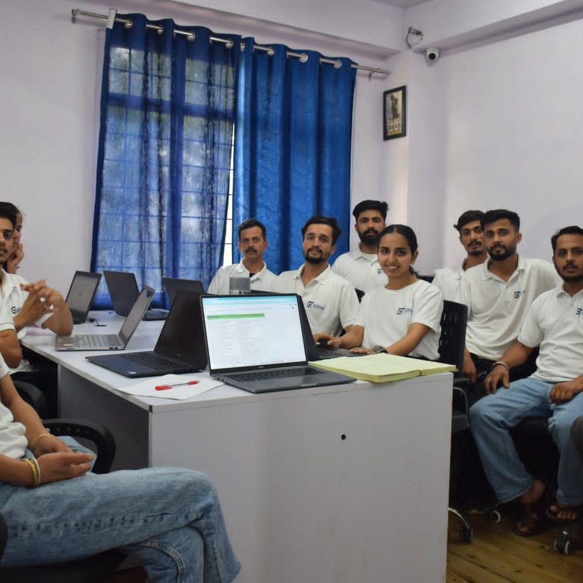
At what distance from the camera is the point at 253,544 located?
69.6 inches

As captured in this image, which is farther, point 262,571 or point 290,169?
point 290,169

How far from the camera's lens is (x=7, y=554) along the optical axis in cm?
129

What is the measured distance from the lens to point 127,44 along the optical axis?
411 cm

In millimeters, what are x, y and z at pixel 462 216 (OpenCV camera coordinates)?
(1080, -476, 4090)

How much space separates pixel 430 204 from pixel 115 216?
2.47 metres

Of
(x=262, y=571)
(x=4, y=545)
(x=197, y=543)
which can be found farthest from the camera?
(x=262, y=571)

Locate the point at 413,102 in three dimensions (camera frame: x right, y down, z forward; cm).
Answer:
(95, -148, 508)

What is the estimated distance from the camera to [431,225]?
5160mm

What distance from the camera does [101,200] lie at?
407 centimetres

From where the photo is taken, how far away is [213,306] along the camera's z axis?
2029 mm

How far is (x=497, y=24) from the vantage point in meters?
4.44

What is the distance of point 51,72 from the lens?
4.03m

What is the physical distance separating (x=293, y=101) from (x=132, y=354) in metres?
2.97

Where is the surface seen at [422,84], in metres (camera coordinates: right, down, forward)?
(1.04, -1.63, 5.11)

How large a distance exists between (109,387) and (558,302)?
218 centimetres

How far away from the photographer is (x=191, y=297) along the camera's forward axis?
2.16m

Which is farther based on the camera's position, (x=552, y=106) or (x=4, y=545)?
(x=552, y=106)

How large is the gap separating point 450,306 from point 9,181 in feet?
8.90

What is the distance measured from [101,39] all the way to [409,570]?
3.63 meters

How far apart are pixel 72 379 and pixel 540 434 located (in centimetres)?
199

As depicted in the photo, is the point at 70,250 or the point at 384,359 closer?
the point at 384,359

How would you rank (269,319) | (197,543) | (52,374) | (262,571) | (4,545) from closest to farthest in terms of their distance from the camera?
(4,545) → (197,543) → (262,571) → (269,319) → (52,374)
